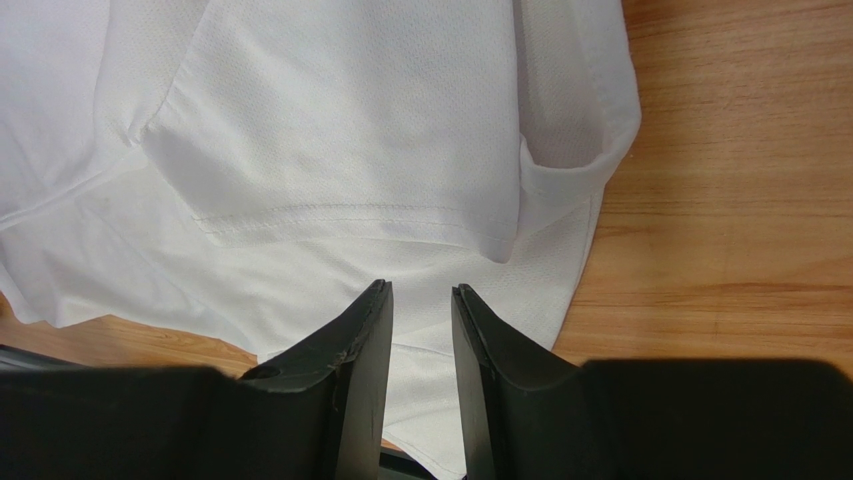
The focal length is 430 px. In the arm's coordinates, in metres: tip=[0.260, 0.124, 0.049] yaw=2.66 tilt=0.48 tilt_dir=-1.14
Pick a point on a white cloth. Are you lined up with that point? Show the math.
White cloth: at (270, 152)
Spot straight below the gripper: (454, 233)
Error right in the image ≈ -0.088 m
Error up in the image ≈ 0.023 m
Image right, in the arm's axes = (cos(yaw), sin(yaw)) = (cos(2.66), sin(2.66)) = (-0.886, 0.463)
Image up, in the arm's axes = (-sin(yaw), cos(yaw)) = (-0.463, -0.886)
Move = error right × image right + error up × image up = -0.088 × (-0.886, 0.463) + 0.023 × (-0.463, -0.886) = (0.067, -0.061) m
New position = tip + move = (0.260, 0.124) + (0.067, -0.061) = (0.327, 0.063) m
Distance to move = √(0.067² + (-0.061)²) = 0.091 m
Lined up (within 0.02 m)? 0.091 ≥ 0.02, so no
